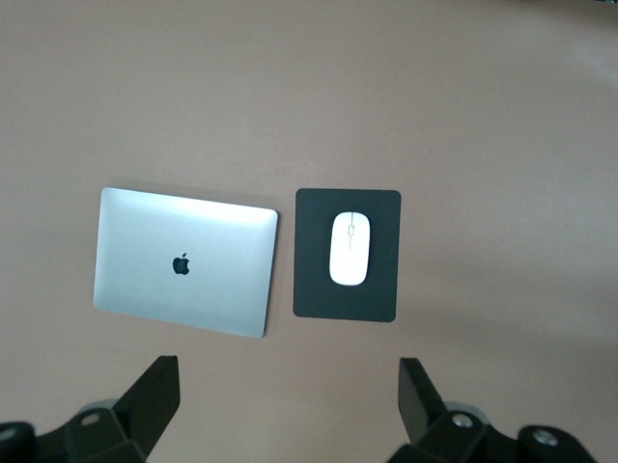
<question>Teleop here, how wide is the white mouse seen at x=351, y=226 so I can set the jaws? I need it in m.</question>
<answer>0.058</answer>
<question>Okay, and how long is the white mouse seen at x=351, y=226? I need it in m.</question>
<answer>0.114</answer>
